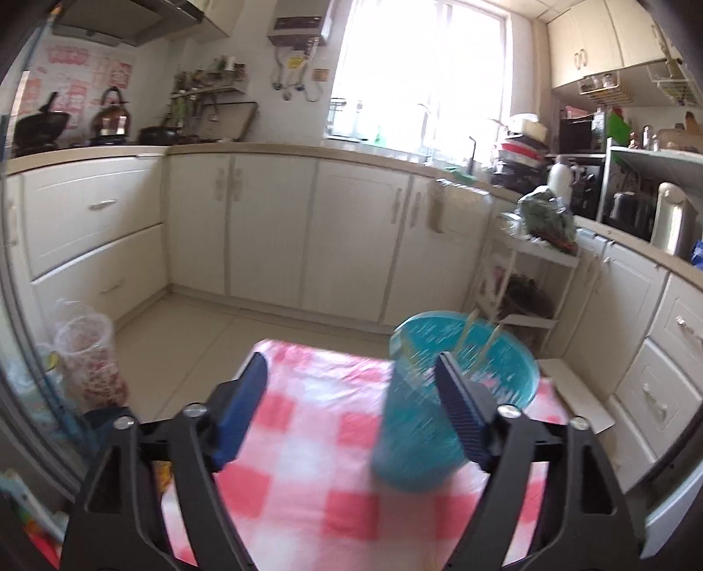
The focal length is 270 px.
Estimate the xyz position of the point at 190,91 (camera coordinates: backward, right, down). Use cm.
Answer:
(-111.5, -96.5, -118.2)

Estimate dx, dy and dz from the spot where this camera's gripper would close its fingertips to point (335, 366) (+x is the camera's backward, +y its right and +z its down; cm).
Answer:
(-25.5, -2.0, 8.4)

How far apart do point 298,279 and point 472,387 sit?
1.104 meters

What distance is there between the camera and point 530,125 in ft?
3.371

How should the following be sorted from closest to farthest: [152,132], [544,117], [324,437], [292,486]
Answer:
[292,486]
[324,437]
[152,132]
[544,117]

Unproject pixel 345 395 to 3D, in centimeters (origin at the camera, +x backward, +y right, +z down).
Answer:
(-33.6, -0.5, 14.5)

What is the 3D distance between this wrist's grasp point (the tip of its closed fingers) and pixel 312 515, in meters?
0.185

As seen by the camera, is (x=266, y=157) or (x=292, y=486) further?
(x=266, y=157)

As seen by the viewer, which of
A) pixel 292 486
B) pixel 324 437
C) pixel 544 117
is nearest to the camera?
pixel 292 486

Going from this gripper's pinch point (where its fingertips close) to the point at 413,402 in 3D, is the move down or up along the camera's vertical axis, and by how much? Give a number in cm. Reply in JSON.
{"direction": "down", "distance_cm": 4.3}

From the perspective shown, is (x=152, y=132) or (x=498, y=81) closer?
(x=152, y=132)

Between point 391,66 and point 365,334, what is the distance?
1587 mm

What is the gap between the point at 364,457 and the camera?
0.829 feet

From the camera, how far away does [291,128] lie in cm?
135.8

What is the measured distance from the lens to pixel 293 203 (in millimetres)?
1027

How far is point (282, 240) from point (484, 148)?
53.00 inches

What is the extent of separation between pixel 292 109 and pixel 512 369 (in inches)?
64.33

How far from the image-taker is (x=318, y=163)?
96.1cm

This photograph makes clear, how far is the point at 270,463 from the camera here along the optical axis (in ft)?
0.735

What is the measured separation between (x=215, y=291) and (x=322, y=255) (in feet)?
1.883

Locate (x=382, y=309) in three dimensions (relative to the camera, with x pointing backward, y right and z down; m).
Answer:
(-1.181, 0.144, 0.105)

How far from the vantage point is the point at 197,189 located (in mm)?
1012

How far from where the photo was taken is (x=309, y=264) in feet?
3.686

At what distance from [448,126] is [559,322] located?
1.256 meters

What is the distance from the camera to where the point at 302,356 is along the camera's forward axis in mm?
391

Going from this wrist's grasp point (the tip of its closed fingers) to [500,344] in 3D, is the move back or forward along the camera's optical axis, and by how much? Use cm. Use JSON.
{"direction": "forward", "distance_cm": 9.6}

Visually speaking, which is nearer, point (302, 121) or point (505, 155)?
point (505, 155)
